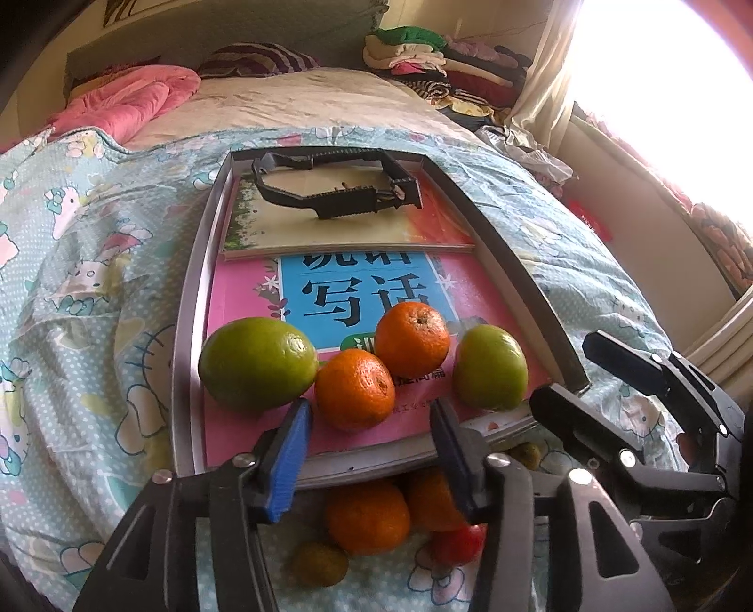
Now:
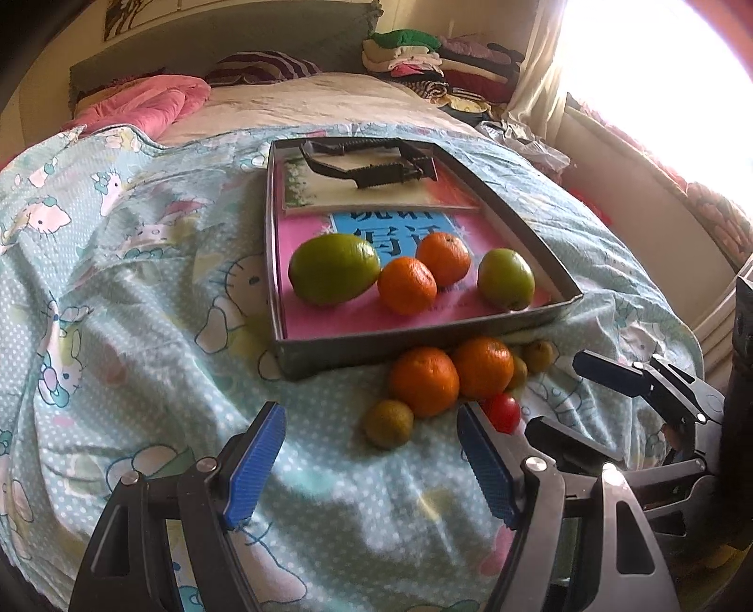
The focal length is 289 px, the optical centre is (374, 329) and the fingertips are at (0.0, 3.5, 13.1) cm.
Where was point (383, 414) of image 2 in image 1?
[310, 563]
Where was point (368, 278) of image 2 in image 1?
[297, 387]
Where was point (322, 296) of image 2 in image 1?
[240, 404]
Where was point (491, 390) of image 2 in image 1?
[448, 529]
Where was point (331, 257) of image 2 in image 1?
[244, 359]
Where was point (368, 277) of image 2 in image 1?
[297, 385]
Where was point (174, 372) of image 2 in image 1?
[90, 492]
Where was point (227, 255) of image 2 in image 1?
[148, 322]
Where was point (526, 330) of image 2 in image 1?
[508, 438]
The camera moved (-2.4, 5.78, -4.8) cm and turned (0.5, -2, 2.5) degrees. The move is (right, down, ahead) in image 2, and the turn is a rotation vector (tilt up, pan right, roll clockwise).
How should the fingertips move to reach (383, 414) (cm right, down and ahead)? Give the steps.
In image 1: (310, 563)
Lens distortion: too large to triangulate
Depth by eye: about 13.8 cm
Right of the camera: about 0.5 cm
Down from the camera: about 4.2 cm
From the fingertips = (right, down, depth) - fingertips = (0.5, 4.2, 13.8) - (0.0, 3.5, 13.1) = (0.5, 0.7, 0.7) cm
Between the fingers? maybe
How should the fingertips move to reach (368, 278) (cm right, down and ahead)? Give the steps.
In image 1: (297, 387)
Lens distortion: small
Without the rotation = (297, 387) rotated by (-0.5, 2, -2.5) degrees = (310, 392)
Disparity in y = 392 - 278 = 114 px
Pixels from centre = 392 - 329 = 63 px
Depth = (focal length * move down - pixels from centre * move ahead) / disparity = (289 * 5.78 - 63 * (-4.8)) / 114 = (1670.42 - (-302.4)) / 114 = 1972.82 / 114 = 17.3 cm
Right of the camera = (x - centre x) * depth / focal length = (368 - 374) * 17.3 / 289 = -0.4 cm
Down from the camera = (y - centre y) * depth / focal length = (278 - 329) * 17.3 / 289 = -3.1 cm
From the fingertips = (right, down, depth) - fingertips = (-0.4, -3.1, 17.3) - (0.0, 3.5, 13.1) = (-0.4, -6.6, 4.2) cm
Between the fingers? no
